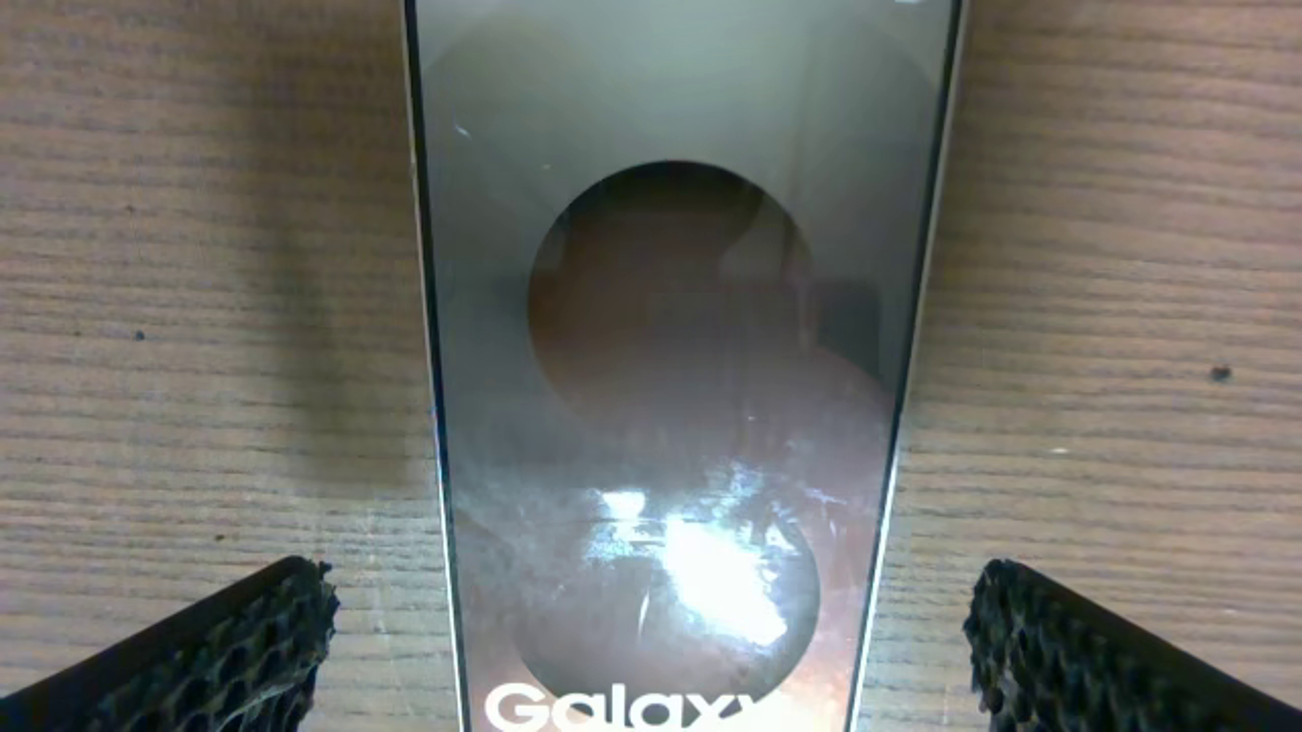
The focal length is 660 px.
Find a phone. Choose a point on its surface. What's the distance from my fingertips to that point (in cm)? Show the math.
Where the fingertips would meet: at (649, 600), depth: about 9.5 cm
Phone: at (680, 149), depth: about 9.7 cm
Ahead = object depth - fingertip depth = 9.7 - 9.5 = 0.2 cm
Right of the fingertips: about 0.5 cm
Down from the fingertips: about -6.6 cm
Straight-line distance = sqrt(ahead^2 + right^2 + down^2) = sqrt(0.2^2 + 0.5^2 + (-6.6)^2) = 6.6 cm
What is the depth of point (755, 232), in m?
0.101
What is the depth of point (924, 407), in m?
0.121
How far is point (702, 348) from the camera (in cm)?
10.6
